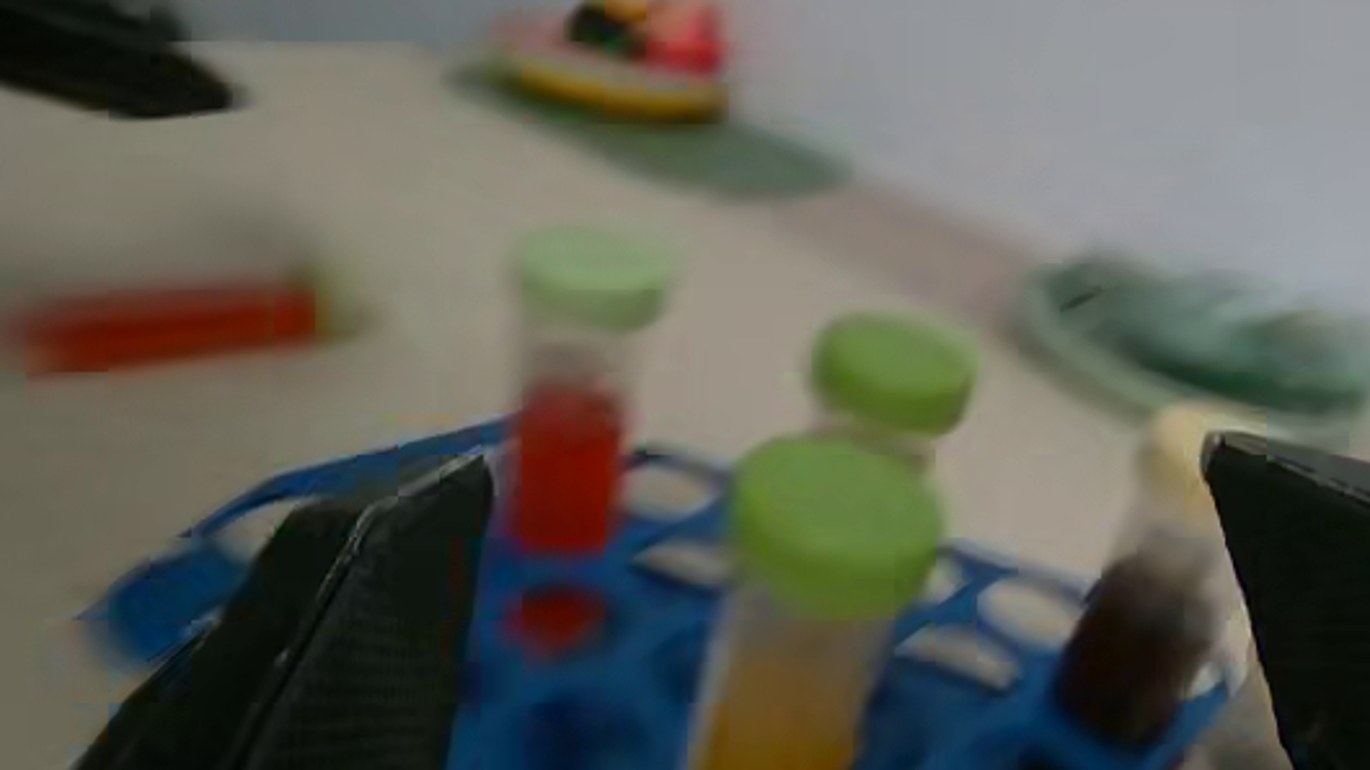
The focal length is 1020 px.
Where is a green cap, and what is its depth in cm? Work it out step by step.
Position in the image: (836, 528)
Opposite edges: (733, 493), (931, 567)
Size in the image = √((931 − 733)² + (567 − 493)²) = 211 px
True size ≈ 3.3 cm
Distance = focal length × true size / size in the image = 1020 × 3.3 / 211 = 16.0 cm
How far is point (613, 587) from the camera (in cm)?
23.6
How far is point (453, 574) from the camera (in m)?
0.088
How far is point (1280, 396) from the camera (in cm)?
49.7
